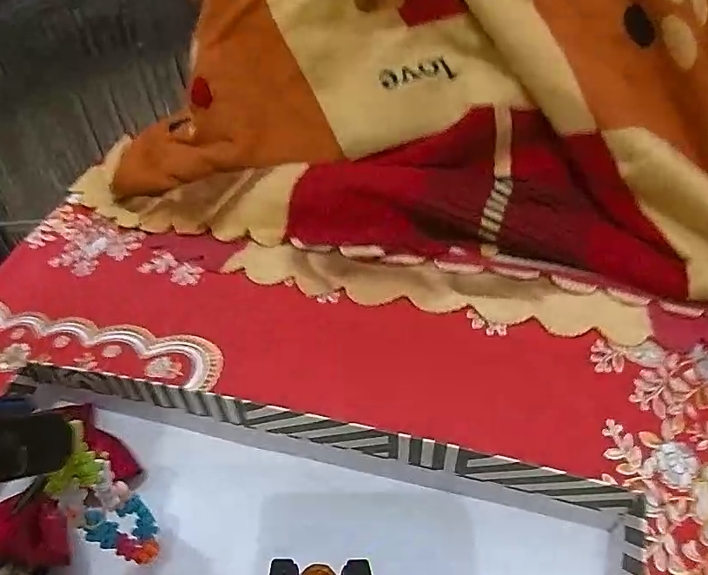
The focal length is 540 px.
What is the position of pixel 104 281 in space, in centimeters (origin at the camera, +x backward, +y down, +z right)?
(-38.2, -1.3, -18.9)

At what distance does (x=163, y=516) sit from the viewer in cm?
22.7

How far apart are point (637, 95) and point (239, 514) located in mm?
383

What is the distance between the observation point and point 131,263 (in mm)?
395

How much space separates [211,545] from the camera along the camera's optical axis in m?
0.215

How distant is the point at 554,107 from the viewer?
13.67 inches

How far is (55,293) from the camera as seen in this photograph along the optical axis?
15.09 inches

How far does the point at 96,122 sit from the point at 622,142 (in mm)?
736

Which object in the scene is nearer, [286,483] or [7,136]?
[286,483]

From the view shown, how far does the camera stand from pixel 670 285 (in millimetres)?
312

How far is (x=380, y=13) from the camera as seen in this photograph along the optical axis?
394 mm

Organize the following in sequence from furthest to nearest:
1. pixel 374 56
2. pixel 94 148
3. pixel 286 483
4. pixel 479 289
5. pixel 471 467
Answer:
pixel 94 148 > pixel 374 56 > pixel 479 289 > pixel 286 483 > pixel 471 467

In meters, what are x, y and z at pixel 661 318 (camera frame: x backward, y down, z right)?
(-0.304, 0.007, 0.196)

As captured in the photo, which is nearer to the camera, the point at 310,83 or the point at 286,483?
the point at 286,483

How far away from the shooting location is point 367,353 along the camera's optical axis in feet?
0.984

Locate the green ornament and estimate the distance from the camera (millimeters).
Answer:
(78, 469), 146 millimeters

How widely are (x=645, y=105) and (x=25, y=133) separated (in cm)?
91.6

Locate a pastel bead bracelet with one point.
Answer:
(123, 518)

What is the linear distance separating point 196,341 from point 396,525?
6.72 inches
